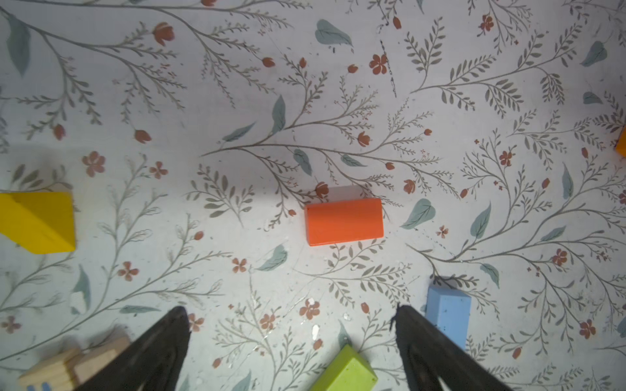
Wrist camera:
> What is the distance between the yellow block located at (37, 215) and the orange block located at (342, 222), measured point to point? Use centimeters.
20.0
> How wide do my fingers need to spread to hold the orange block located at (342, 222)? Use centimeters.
2.9
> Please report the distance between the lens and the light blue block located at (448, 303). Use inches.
7.2
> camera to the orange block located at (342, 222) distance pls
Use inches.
6.7
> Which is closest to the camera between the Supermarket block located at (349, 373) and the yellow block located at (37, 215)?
yellow block
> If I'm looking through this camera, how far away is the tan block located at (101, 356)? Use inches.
6.1
